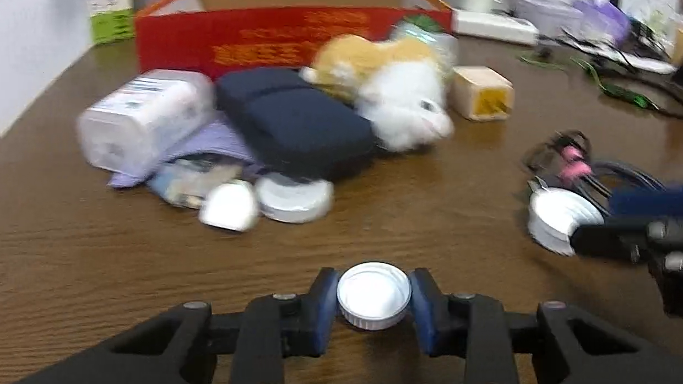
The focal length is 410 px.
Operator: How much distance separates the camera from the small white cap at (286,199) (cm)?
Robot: Somewhere near 22 cm.
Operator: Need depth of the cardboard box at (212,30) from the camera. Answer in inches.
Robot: It's 14 in away.
